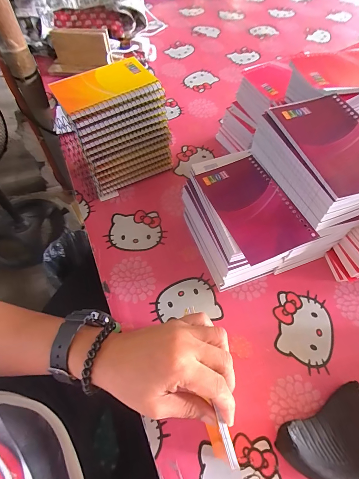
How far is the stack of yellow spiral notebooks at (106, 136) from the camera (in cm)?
42.4
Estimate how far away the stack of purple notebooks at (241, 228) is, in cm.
34.9
